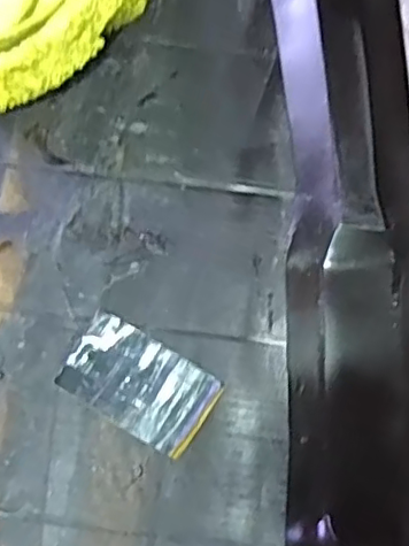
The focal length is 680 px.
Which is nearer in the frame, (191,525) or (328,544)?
(328,544)

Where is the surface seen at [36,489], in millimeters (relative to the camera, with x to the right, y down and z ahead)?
(-127, 162, 499)

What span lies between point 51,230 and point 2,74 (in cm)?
12.6

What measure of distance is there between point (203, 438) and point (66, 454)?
0.346ft

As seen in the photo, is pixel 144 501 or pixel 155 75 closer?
pixel 144 501

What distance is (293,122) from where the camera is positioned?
1.818 ft

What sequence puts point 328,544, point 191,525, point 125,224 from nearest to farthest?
point 328,544 < point 191,525 < point 125,224

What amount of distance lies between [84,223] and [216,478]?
22.9 cm

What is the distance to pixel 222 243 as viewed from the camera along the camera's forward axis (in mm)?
557

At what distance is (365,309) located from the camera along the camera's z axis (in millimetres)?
494

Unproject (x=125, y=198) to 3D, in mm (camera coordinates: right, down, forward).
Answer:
(-63, -58, 568)

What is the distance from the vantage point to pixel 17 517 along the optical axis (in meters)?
0.494

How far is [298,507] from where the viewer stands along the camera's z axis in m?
0.459

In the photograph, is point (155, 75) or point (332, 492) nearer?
point (332, 492)

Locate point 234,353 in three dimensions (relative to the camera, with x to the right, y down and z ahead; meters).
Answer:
(0.024, 0.063, 0.527)

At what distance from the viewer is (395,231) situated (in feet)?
1.670

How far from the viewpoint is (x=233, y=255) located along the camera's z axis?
553mm

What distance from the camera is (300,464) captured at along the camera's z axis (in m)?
0.467

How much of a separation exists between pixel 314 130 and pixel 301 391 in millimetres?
200

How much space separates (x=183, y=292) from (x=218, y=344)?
51mm

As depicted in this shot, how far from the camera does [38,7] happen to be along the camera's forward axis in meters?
0.563

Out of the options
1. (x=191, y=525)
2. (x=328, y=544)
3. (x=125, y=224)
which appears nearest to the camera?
(x=328, y=544)

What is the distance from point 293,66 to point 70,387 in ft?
0.992
